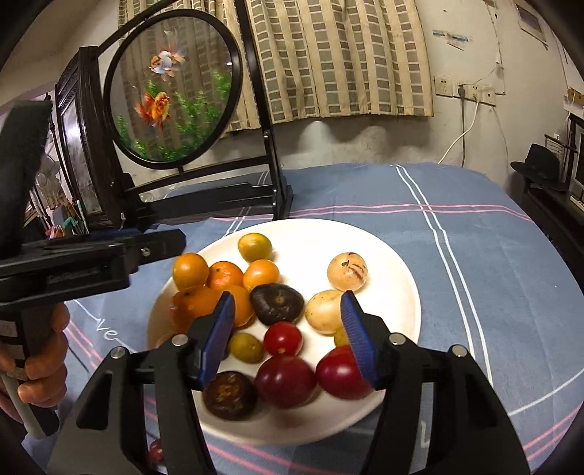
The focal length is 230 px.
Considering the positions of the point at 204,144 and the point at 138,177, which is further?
the point at 138,177

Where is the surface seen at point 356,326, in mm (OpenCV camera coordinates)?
(30, 39, 91)

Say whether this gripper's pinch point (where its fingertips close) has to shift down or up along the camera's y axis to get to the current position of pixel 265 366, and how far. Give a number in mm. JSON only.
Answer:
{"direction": "down", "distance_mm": 46}

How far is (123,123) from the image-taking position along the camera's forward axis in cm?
29.9

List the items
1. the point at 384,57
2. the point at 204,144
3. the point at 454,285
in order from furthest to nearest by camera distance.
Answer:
the point at 384,57 → the point at 204,144 → the point at 454,285

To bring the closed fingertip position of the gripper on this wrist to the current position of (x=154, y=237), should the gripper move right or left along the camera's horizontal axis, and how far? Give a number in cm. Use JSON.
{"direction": "left", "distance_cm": 8.2}

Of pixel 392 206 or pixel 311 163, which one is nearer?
pixel 392 206

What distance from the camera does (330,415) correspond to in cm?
10.9

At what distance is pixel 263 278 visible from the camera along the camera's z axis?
212 mm

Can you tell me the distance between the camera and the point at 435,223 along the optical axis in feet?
0.83

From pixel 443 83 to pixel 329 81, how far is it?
504 millimetres

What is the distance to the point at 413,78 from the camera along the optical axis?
55.3 centimetres

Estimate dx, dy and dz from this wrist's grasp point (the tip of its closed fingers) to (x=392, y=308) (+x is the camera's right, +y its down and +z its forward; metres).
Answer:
(0.087, 0.023, 0.041)

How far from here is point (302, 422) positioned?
10.8 centimetres

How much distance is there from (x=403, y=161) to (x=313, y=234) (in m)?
0.81

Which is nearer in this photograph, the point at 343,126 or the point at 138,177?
the point at 343,126

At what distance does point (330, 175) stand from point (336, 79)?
1.621ft

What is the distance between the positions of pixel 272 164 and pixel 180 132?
6.72 inches

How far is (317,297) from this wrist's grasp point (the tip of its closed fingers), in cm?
5.3

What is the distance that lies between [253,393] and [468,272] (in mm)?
232

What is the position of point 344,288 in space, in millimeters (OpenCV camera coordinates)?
(51, 47, 201)

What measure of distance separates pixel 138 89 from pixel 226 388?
44.9cm

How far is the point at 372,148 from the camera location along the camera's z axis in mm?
856

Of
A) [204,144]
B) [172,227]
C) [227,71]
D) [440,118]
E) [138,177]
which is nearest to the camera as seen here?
[227,71]

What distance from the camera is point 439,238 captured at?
0.755 ft

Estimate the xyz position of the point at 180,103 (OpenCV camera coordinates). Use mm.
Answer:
(-175, -217, 283)

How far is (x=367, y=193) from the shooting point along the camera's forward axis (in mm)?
353
